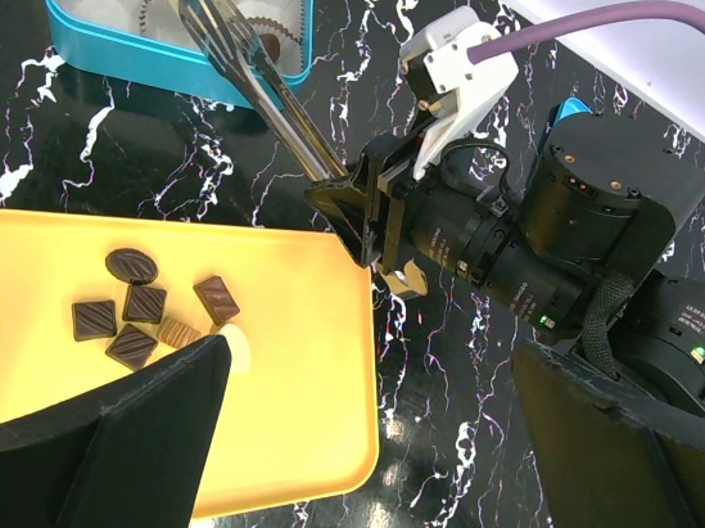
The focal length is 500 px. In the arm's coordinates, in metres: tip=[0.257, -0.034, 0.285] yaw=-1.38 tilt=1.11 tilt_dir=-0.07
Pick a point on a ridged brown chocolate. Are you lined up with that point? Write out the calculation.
Ridged brown chocolate: at (127, 265)
Going straight down, the gripper lands at: (204, 365)
Error right in the picture: about -0.062 m
Error up in the picture: about 0.069 m
Picture right, in the arm's axes = (cos(yaw), sin(yaw)) = (cos(-1.38), sin(-1.38)) = (0.190, -0.982)
Picture up, in the arm's axes = (-sin(yaw), cos(yaw)) = (0.982, 0.190)
Move = error right * picture right + error up * picture up = -0.062 * (0.190, -0.982) + 0.069 * (0.982, 0.190) = (0.056, 0.074) m
Goal = tip + move = (0.257, -0.034) + (0.056, 0.074) = (0.313, 0.040) m
Distance to move = sqrt(0.056^2 + 0.074^2) = 0.093 m
Lined up (within 0.02 m)? 0.093 >= 0.02, so no
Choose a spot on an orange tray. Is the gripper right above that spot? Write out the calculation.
Orange tray: at (295, 432)
Going straight down, the gripper lands at: (204, 365)
Error right in the picture: about 0.076 m
Error up in the picture: about -0.052 m
Picture right, in the arm's axes = (cos(yaw), sin(yaw)) = (cos(-1.38), sin(-1.38)) = (0.190, -0.982)
Picture up, in the arm's axes = (-sin(yaw), cos(yaw)) = (0.982, 0.190)
Move = error right * picture right + error up * picture up = 0.076 * (0.190, -0.982) + (-0.052) * (0.982, 0.190) = (-0.037, -0.085) m
Goal = tip + move = (0.257, -0.034) + (-0.037, -0.085) = (0.220, -0.119) m
Distance to move = sqrt((-0.037)^2 + (-0.085)^2) = 0.093 m
Lined up (within 0.02 m)? 0.093 >= 0.02, so no
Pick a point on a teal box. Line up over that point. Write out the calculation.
Teal box: at (96, 49)
Going straight down, the gripper lands at: (204, 365)
Error right in the picture: about -0.098 m
Error up in the picture: about 0.216 m
Picture right, in the arm's axes = (cos(yaw), sin(yaw)) = (cos(-1.38), sin(-1.38)) = (0.190, -0.982)
Picture up, in the arm's axes = (-sin(yaw), cos(yaw)) = (0.982, 0.190)
Move = error right * picture right + error up * picture up = -0.098 * (0.190, -0.982) + 0.216 * (0.982, 0.190) = (0.193, 0.137) m
Goal = tip + move = (0.257, -0.034) + (0.193, 0.137) = (0.450, 0.103) m
Distance to move = sqrt(0.193^2 + 0.137^2) = 0.237 m
Already lined up (within 0.02 m)? 0.237 >= 0.02, so no
